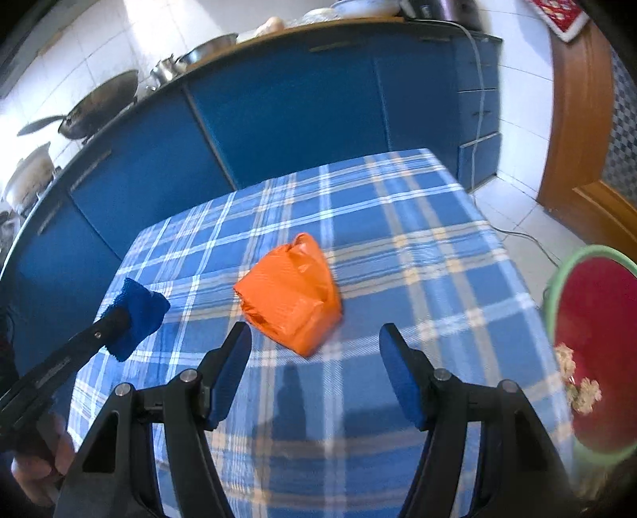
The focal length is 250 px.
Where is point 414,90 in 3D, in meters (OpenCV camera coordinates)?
(0.304, -0.534, 0.571)

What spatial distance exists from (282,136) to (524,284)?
56.2cm

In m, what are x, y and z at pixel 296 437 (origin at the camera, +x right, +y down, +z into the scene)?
(-0.012, 0.111, 0.127)

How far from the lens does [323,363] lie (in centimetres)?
15.8

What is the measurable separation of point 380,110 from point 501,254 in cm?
59.7

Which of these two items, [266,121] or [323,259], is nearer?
[323,259]

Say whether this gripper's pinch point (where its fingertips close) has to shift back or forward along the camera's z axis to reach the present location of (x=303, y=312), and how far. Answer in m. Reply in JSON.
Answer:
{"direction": "forward", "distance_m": 0.032}

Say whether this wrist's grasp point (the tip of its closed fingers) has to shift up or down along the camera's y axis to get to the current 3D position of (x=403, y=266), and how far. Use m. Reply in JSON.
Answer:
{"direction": "up", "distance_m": 0.034}

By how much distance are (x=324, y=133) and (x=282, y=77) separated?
18.8cm

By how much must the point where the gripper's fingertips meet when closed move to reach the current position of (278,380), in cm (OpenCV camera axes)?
(-2.7, 4.6, 2.8)

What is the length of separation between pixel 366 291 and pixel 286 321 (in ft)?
0.220

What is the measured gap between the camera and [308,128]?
0.543 metres

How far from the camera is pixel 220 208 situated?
0.352 meters

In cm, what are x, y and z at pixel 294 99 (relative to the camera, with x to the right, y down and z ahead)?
(-5.0, -38.6, 48.1)

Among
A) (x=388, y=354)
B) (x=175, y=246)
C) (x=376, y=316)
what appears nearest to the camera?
(x=388, y=354)

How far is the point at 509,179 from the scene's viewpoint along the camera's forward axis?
95.4 cm

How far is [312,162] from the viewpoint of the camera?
23.94 inches

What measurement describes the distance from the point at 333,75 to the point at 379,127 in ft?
0.699

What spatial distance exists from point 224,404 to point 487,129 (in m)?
1.288

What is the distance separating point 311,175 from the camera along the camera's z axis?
0.334 metres

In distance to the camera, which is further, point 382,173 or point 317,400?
point 382,173

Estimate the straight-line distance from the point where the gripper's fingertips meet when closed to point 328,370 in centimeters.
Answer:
4.3

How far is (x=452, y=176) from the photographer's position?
0.251 meters

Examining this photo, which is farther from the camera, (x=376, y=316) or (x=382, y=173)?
(x=382, y=173)

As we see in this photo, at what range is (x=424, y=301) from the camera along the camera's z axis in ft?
0.540

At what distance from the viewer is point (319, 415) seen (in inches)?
5.26

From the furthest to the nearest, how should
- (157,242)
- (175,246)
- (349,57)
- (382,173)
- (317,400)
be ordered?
(349,57) > (157,242) > (175,246) > (382,173) > (317,400)
